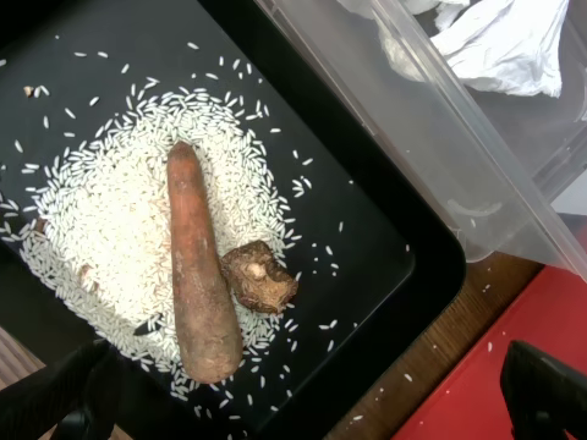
The extra depth of point [307, 209] over point [585, 238] is 5.1 cm.
distance from point [84, 234] to point [385, 328] is roughly 17.8 cm
Relative to the camera, point [285, 256] sits at a depth of 23.8 cm.
